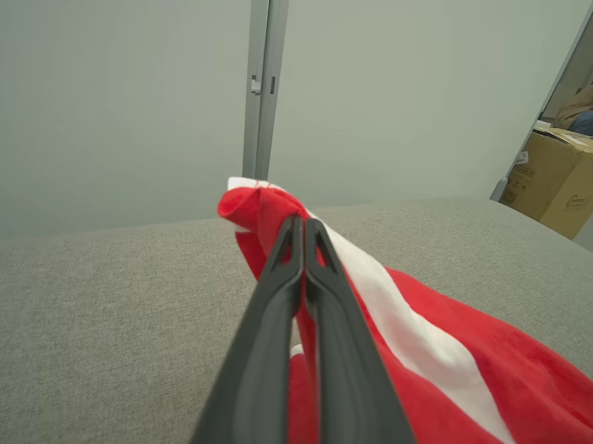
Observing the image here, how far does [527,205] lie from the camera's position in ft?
3.250

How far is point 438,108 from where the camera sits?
0.735 m

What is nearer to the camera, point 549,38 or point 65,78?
point 65,78

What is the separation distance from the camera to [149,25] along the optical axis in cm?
41.8

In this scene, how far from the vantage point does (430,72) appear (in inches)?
26.39

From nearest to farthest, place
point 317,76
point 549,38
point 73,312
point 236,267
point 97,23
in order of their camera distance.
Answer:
point 73,312, point 236,267, point 97,23, point 317,76, point 549,38

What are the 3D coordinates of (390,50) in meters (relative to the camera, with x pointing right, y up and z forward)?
(0.195, 0.355, 0.610)

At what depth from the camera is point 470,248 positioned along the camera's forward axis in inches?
14.76

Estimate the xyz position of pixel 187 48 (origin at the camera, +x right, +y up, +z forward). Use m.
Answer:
(-0.173, 0.276, 0.462)

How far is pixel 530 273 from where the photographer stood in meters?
0.346

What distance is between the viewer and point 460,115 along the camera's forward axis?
0.773m

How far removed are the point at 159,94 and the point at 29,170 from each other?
22.8 centimetres

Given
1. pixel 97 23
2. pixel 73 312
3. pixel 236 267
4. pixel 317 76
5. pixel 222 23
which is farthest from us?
pixel 317 76

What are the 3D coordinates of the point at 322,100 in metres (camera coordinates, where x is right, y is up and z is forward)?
(0.054, 0.253, 0.618)

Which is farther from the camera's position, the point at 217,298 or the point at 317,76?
the point at 317,76

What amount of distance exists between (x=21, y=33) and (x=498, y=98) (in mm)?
991

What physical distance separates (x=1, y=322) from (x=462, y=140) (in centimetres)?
95.9

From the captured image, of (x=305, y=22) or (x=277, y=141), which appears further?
(x=277, y=141)

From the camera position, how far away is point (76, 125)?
43.7 centimetres

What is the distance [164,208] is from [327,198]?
1.268ft

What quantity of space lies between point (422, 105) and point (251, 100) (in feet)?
1.373

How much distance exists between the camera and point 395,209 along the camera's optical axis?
443mm

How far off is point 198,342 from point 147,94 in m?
0.423
